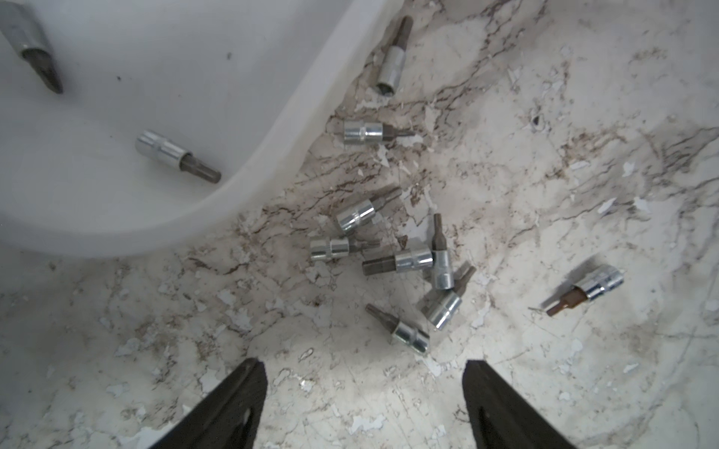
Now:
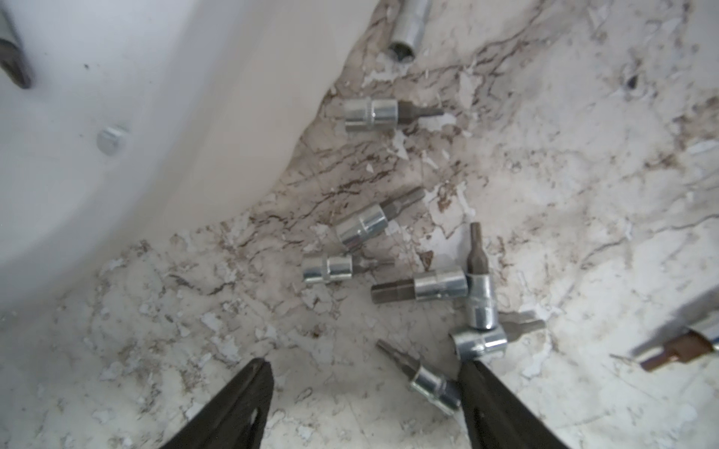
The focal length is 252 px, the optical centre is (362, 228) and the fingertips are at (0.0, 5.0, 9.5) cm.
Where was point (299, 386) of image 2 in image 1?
[302, 347]
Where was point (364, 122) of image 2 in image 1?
[359, 138]
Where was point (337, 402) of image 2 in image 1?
[333, 358]
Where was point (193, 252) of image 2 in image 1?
[212, 238]
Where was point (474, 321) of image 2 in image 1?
[437, 285]
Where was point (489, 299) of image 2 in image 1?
[448, 268]
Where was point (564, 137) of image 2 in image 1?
[495, 155]
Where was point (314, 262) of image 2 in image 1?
[319, 242]
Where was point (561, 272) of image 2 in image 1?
[495, 250]
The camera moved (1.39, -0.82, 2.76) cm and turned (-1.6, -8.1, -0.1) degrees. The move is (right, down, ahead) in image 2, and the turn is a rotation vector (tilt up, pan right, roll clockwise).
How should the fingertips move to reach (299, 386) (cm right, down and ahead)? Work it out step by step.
In image 1: (302, 347)
Lens distortion: small
Without the rotation = (302, 347) rotated by (1.6, 8.1, 0.1) degrees = (339, 336)
Shift in y = 336 - 386 = -50 px
Pixels from centre = 336 - 228 = 108 px
Depth = (focal length * move down - pixels from centre * move ahead) / shift = (252 * (-0.82) - 108 * 2.76) / (-50) = (-206.64 - 298.08) / (-50) = -504.72 / (-50) = 10.1 cm
Right of the camera ≈ -2.5 cm
Down from the camera ≈ 5.9 cm
Offset = (right, down, depth) - fingertips = (-2.5, 5.9, 10.1) - (0.0, 5.0, 9.5) = (-2.5, 0.9, 0.6) cm
Is that point where the fingertips would close? maybe
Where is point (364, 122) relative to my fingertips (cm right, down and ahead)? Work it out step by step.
In image 1: (359, 138)
Lens distortion: small
Without the rotation = (359, 138) rotated by (1.6, 8.1, 0.1) degrees = (395, 129)
Shift in x = 395 - 364 = 31 px
Pixels from centre = 395 - 362 = 33 px
Depth = (focal length * move right - pixels from centre * move ahead) / shift = (252 * 1.39 - 33 * 2.76) / 31 = (350.28 - 91.08) / 31 = 259.2 / 31 = 8.4 cm
Right of the camera ≈ 0.1 cm
Down from the camera ≈ -3.3 cm
Offset = (right, down, depth) - fingertips = (0.1, -3.3, 8.4) - (0.0, 5.0, 9.5) = (0.1, -8.3, -1.1) cm
Is that point where the fingertips would close? no
